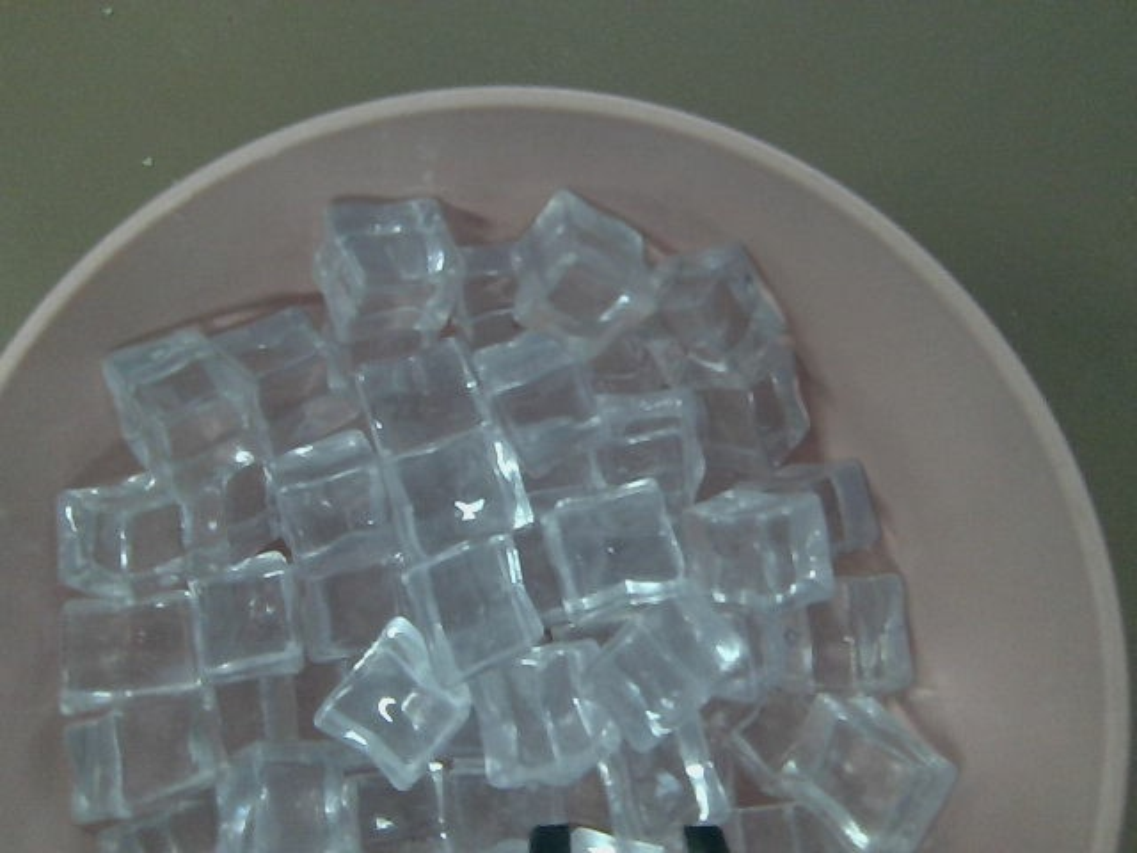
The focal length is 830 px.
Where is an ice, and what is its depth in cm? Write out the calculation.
Pixel: (393, 711)
Edges: (354, 667), (445, 744)
Apparent size = sqrt((445 - 354)**2 + (744 - 667)**2) = 119 px
Physical size ~ 2.4 cm
Distance from the camera = focal length * physical size / apparent size = 830 * 2.4 / 119 = 16.7 cm
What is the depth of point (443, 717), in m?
0.168
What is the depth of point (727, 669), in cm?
16.7
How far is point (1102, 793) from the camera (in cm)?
15.1
